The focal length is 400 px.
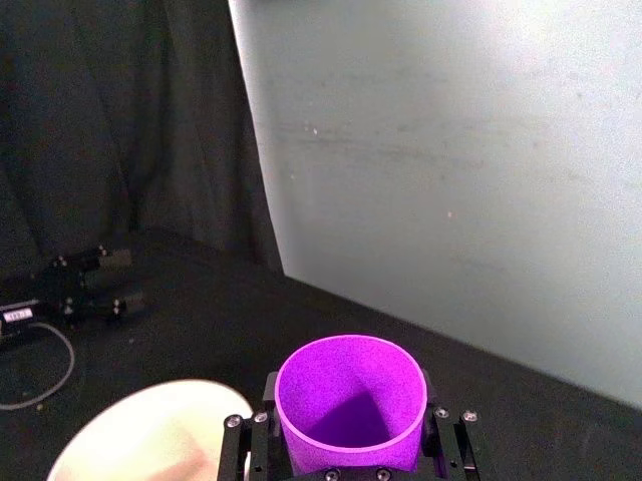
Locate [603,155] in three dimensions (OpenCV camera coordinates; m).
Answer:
(0.398, -0.120, 0.550)

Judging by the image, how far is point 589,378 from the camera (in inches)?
26.47

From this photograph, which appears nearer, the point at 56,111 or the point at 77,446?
the point at 77,446

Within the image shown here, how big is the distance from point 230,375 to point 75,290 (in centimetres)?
18.6

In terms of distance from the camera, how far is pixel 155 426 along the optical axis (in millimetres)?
318

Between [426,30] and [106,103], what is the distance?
0.632 metres

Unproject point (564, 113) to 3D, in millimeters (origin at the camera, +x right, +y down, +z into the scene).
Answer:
(351, -184, 563)

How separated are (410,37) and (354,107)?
16.8cm

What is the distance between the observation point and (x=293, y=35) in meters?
0.827

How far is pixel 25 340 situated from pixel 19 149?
1.302 ft

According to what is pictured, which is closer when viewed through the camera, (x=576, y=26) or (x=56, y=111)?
(x=576, y=26)

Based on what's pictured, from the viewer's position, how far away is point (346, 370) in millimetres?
161

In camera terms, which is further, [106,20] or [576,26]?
[106,20]

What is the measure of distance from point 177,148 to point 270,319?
57.1cm

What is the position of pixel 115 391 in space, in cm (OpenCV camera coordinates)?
(-22.6, 16.6, 43.3)

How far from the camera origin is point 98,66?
2.528 ft

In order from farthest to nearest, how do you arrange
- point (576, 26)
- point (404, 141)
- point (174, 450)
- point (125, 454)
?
1. point (404, 141)
2. point (576, 26)
3. point (174, 450)
4. point (125, 454)

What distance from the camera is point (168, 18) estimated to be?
0.828m

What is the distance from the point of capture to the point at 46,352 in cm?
49.5

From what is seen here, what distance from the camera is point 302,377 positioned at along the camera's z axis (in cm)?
15.5

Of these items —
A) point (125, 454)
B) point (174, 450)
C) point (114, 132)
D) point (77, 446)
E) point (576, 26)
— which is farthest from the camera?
point (114, 132)

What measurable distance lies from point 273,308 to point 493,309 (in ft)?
1.431

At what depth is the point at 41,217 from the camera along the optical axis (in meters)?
0.775
